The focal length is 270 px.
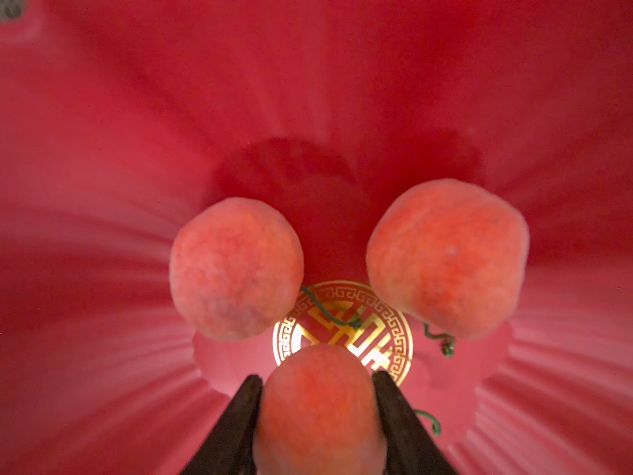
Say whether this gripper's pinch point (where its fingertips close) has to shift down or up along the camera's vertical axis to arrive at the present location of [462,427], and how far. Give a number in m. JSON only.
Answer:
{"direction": "down", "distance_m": 0.029}

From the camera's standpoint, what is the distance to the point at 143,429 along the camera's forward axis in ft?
0.380

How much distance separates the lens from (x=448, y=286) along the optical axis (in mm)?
64

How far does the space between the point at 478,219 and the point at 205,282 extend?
0.071 m

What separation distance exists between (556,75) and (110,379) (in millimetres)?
169

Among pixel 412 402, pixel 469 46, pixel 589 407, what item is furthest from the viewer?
pixel 412 402

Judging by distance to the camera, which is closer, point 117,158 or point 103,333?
point 117,158

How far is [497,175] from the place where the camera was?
0.081 metres

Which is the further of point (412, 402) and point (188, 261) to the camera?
point (412, 402)

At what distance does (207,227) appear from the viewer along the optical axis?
0.226 ft

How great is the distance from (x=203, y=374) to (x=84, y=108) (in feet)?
0.362

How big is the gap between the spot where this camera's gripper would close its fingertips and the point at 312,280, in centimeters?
3.7

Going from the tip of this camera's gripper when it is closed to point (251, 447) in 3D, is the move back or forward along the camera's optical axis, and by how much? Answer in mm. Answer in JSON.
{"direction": "back", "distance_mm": 19}

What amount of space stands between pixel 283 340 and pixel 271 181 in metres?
0.065

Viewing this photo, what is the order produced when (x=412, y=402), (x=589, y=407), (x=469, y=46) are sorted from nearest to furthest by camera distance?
(x=469, y=46) < (x=589, y=407) < (x=412, y=402)

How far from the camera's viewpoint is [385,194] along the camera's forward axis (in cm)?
9.6

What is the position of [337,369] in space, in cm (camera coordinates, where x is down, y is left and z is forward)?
(3.7, -0.6, 8.1)

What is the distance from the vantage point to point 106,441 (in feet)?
0.357

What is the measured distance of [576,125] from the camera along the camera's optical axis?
63 mm

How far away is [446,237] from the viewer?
6.4cm

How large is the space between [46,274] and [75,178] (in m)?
0.032

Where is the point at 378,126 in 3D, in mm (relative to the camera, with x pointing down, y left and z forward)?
(-32, -19, 81)

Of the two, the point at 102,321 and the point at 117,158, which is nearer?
the point at 117,158

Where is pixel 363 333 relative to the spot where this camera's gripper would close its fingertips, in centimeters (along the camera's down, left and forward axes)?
(-1.2, -1.9, 1.8)

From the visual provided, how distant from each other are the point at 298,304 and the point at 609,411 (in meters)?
0.110

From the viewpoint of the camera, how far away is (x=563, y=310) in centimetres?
8.9

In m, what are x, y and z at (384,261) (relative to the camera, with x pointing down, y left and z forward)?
(0.007, -0.020, 0.077)
